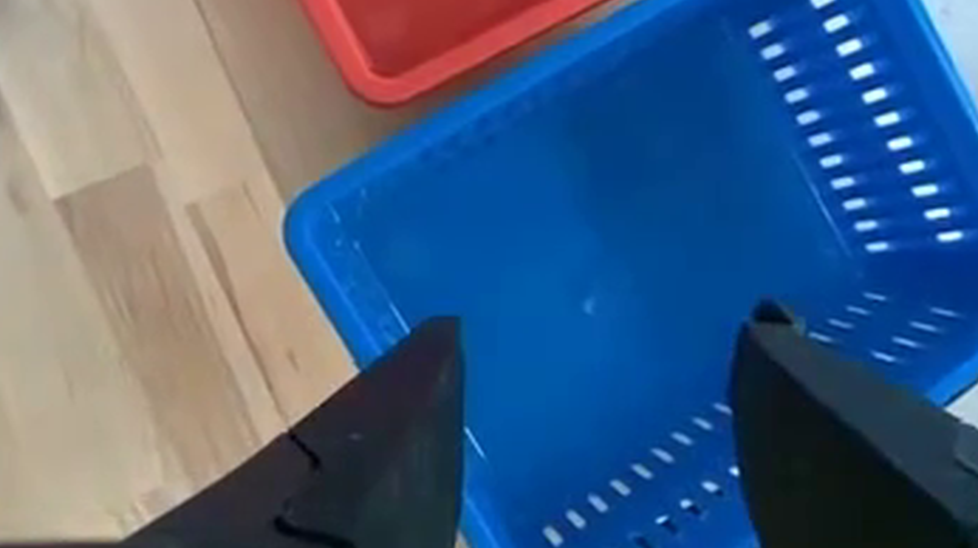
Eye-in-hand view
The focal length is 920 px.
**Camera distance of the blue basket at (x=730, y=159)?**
around 26.9 cm

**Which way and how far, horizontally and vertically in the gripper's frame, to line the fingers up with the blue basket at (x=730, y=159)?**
right: 5.3 cm / down: 2.9 cm

